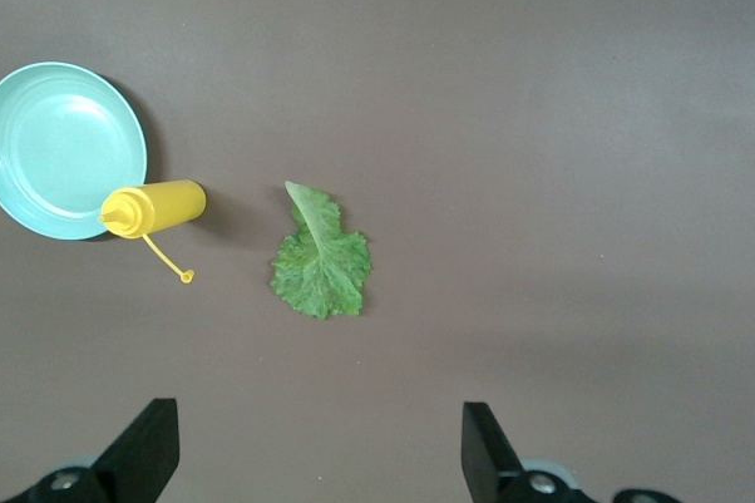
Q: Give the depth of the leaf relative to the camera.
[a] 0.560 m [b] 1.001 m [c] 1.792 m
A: [a]
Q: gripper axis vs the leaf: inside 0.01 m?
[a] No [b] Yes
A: [a]
